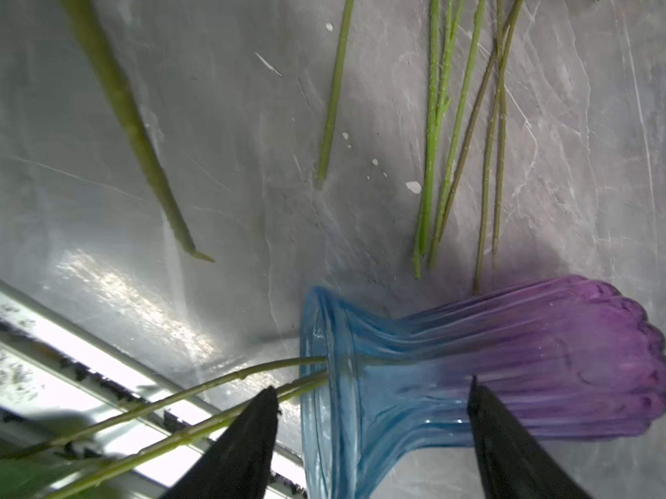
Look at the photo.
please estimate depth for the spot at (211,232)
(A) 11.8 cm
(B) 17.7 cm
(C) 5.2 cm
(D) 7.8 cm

(B)

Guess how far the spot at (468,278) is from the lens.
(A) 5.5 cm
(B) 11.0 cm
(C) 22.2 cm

(C)

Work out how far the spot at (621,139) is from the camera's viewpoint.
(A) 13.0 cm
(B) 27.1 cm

(B)

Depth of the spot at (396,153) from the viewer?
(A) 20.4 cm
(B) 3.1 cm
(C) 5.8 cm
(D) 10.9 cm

(A)

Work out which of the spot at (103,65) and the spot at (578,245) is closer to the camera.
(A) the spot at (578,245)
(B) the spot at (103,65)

(B)

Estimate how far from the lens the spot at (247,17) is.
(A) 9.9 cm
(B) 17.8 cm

(B)

